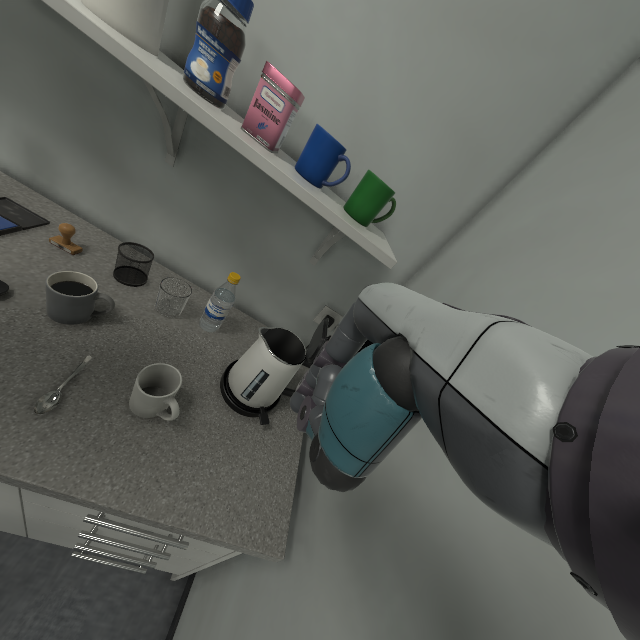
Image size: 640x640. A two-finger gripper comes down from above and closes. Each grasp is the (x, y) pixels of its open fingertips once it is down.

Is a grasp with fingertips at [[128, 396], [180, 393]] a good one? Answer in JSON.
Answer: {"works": true}

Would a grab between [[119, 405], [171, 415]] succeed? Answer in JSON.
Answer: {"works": false, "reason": "slips"}

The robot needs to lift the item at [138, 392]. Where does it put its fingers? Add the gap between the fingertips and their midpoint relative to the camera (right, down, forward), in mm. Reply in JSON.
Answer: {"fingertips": [[128, 395], [180, 392]], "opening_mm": 90, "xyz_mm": [-336, 152, 499]}

